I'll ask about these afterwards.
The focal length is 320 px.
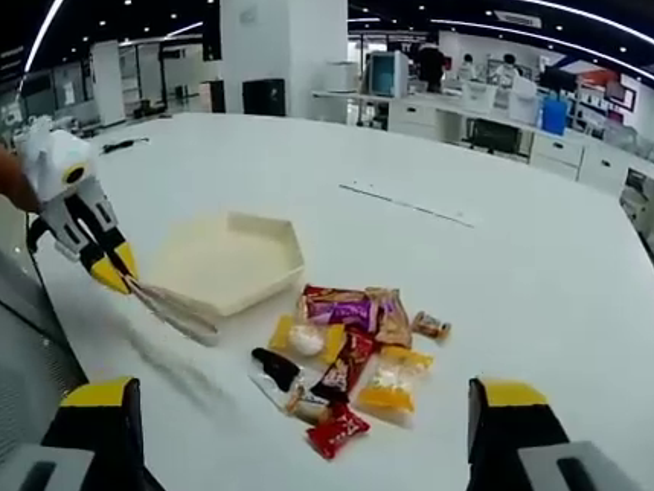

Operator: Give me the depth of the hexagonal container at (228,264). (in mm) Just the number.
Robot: 424
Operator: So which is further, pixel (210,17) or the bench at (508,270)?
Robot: pixel (210,17)
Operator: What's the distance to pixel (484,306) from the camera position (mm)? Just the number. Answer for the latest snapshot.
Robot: 365
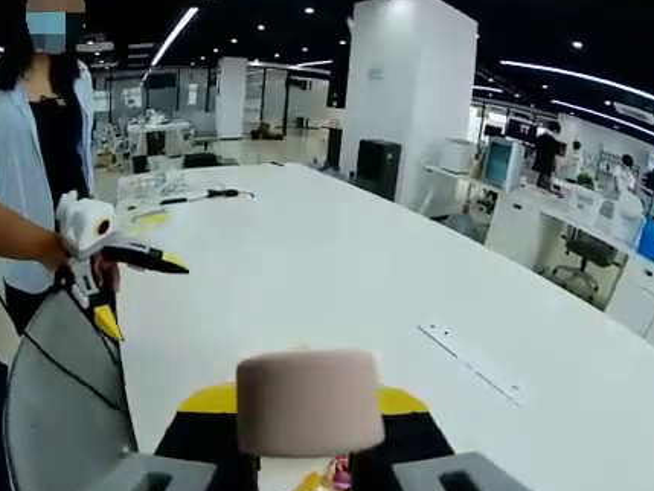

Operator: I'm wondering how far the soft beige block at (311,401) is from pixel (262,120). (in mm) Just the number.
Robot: 6259
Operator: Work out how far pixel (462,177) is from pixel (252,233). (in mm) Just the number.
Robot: 2148
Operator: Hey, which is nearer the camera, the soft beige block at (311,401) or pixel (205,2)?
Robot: soft beige block at (311,401)
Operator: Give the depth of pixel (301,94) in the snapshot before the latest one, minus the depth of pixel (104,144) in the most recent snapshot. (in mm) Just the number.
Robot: -2224
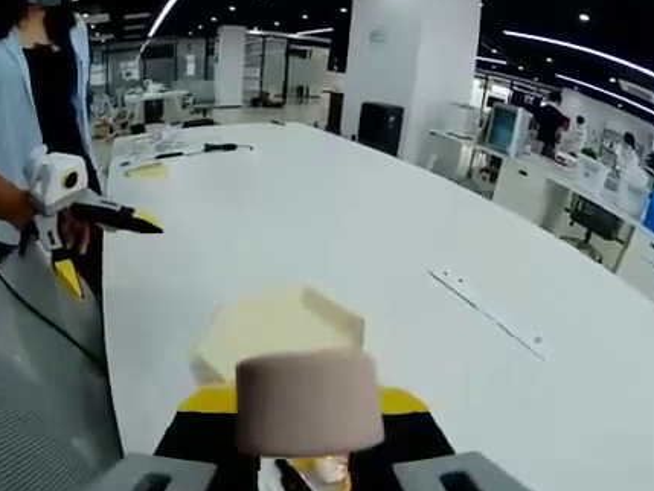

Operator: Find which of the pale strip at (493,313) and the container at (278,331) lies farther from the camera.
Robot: pale strip
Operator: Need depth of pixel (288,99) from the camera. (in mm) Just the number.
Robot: 5745
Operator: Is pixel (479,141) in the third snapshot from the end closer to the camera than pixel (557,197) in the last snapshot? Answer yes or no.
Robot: no
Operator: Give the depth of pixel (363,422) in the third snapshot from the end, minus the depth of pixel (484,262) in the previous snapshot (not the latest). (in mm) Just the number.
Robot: -773
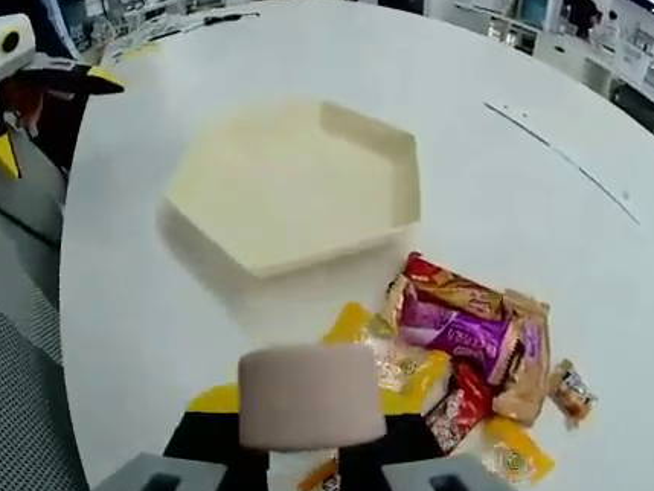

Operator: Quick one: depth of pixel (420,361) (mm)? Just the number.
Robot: 163
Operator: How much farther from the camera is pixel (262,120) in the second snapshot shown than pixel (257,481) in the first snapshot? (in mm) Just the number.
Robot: 5525
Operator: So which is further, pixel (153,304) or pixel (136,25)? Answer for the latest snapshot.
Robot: pixel (136,25)
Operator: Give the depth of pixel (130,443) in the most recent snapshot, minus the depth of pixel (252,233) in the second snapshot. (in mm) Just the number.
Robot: -885
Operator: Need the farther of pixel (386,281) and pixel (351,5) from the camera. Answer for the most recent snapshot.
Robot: pixel (351,5)
